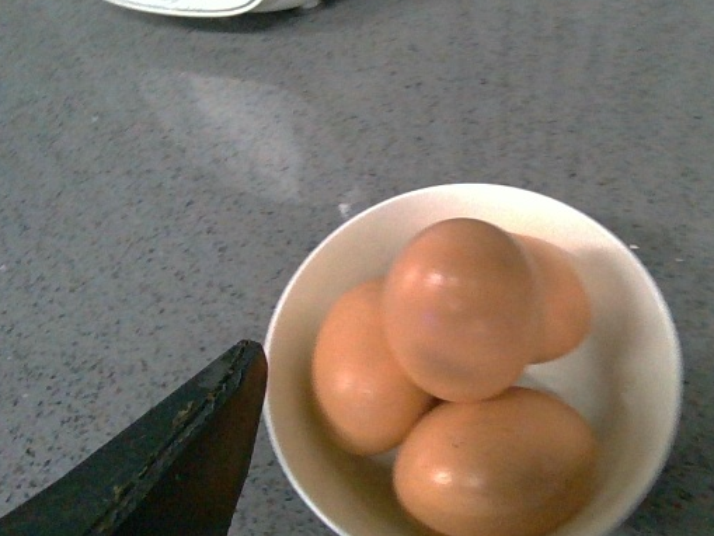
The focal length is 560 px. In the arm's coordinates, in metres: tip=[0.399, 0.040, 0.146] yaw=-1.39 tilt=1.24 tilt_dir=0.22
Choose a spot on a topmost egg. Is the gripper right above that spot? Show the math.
Topmost egg: at (459, 307)
Going straight down, the gripper lands at: (487, 459)
Offset right in the picture ≈ -0.004 m
Offset up in the picture ≈ 0.023 m
Picture right, in the arm's axes = (cos(yaw), sin(yaw)) = (cos(-1.39), sin(-1.39)) = (0.180, -0.984)
Picture up, in the arm's axes = (-sin(yaw), cos(yaw)) = (0.984, 0.180)
Move = offset right × picture right + offset up × picture up = -0.004 × (0.180, -0.984) + 0.023 × (0.984, 0.180) = (0.022, 0.008) m
Target = tip + move = (0.399, 0.040) + (0.022, 0.008) = (0.421, 0.048) m
Length of the move = √(0.022² + 0.008²) = 0.023 m
Lined up (within 0.02 m)? 0.023 ≥ 0.02, so no
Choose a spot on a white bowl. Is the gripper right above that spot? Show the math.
White bowl: at (657, 344)
Going straight down, the gripper lands at: (487, 459)
Offset right in the picture ≈ 0.049 m
Offset up in the picture ≈ 0.030 m
Picture right, in the arm's axes = (cos(yaw), sin(yaw)) = (cos(-1.39), sin(-1.39)) = (0.180, -0.984)
Picture up, in the arm's axes = (-sin(yaw), cos(yaw)) = (0.984, 0.180)
Move = offset right × picture right + offset up × picture up = 0.049 × (0.180, -0.984) + 0.030 × (0.984, 0.180) = (0.038, -0.043) m
Target = tip + move = (0.399, 0.040) + (0.038, -0.043) = (0.437, -0.003) m
Length of the move = √(0.038² + (-0.043)²) = 0.057 m
Lined up (within 0.02 m)? 0.057 ≥ 0.02, so no
